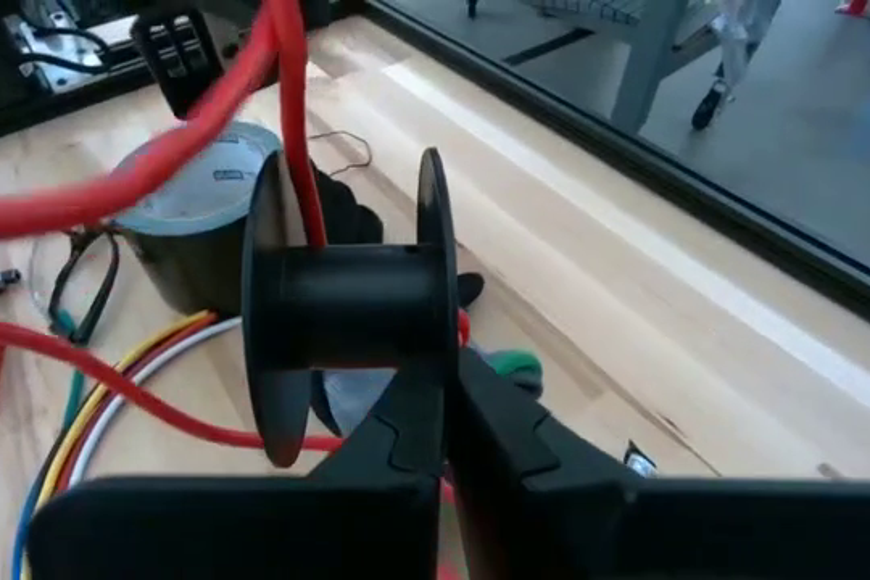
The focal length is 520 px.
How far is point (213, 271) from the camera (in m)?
0.291
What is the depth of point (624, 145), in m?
0.380
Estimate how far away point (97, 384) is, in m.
0.286
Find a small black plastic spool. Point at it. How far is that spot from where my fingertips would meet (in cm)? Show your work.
Where the fingertips would meet: at (441, 375), depth ≈ 10.9 cm
Small black plastic spool: at (348, 305), depth ≈ 11.2 cm
Forward = object depth − fingertip depth = 11.2 − 10.9 = 0.3 cm
Right of the fingertips ≈ -2.0 cm
Down from the fingertips ≈ -1.4 cm
Distance = √(forward² + right² + down²) = √(0.3² + (-2.0)² + (-1.4)²) = 2.5 cm
